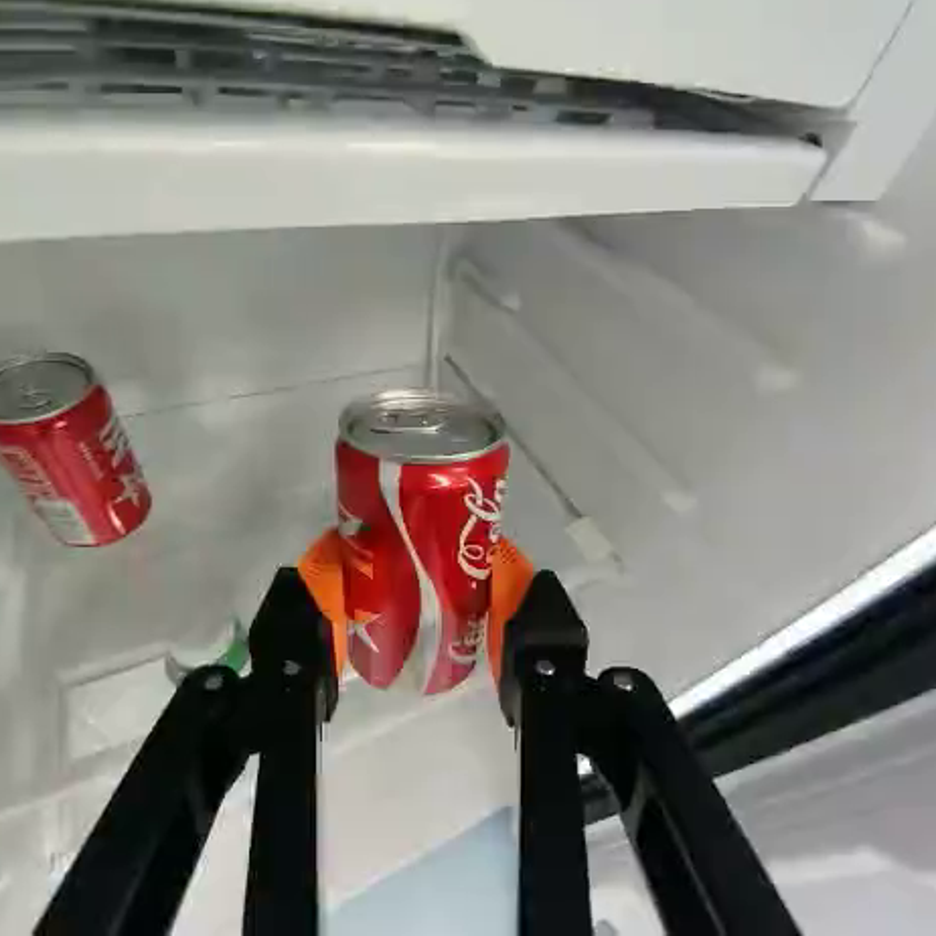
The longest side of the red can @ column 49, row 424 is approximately 10.7 cm.
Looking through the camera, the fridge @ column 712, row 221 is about 21.7 cm away.
